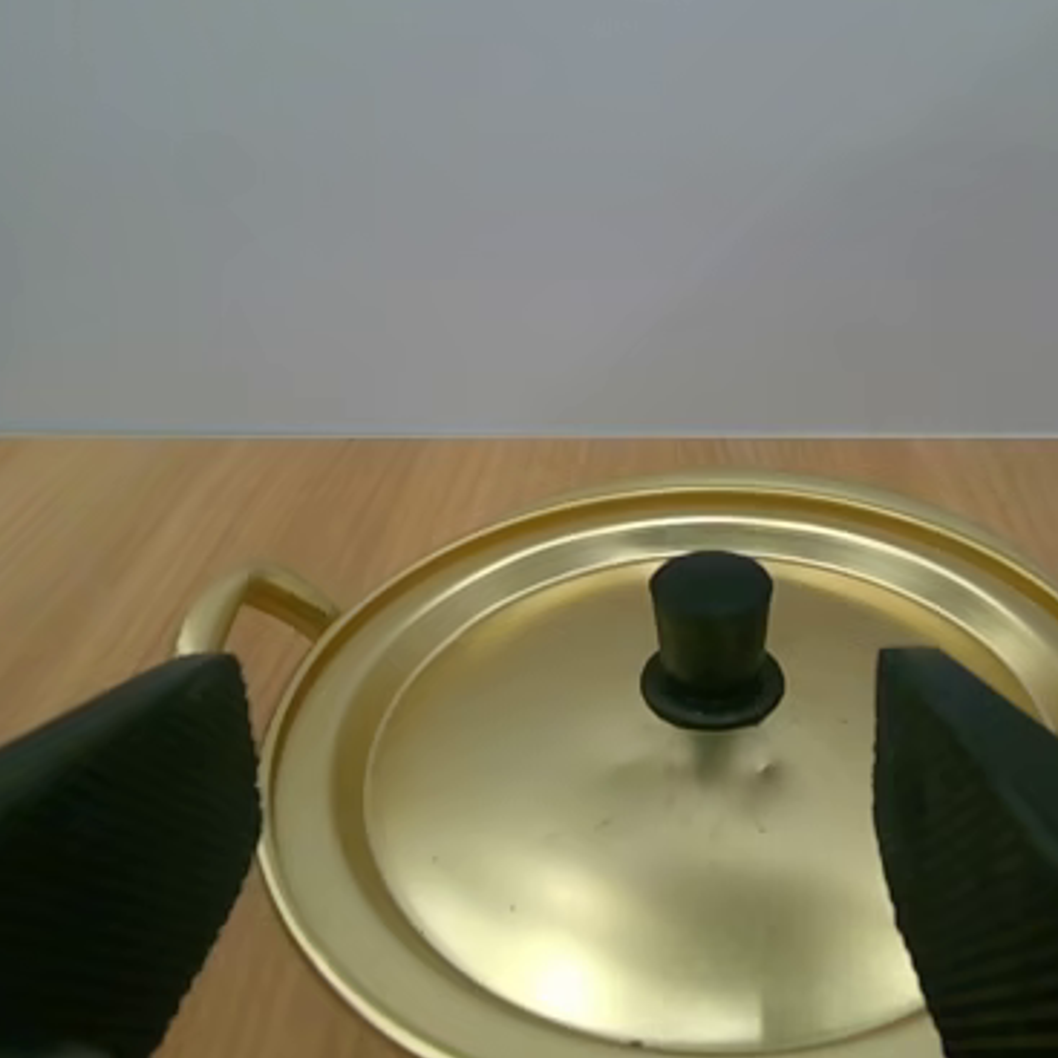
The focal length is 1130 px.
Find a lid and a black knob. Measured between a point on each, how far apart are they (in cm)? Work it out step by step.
Lid: at (569, 837), depth ≈ 18.6 cm
Black knob: at (710, 676), depth ≈ 20.4 cm
Offset in the image plane ≈ 3.3 cm
Depth offset = 20.4 - 18.6 = 1.8 cm
Total distance = √(offset in the image plane² + depth offset²) = √(3.3² + 1.8²) = 3.8 cm
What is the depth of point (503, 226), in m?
0.408
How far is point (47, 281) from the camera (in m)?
0.428
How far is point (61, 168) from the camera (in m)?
0.403
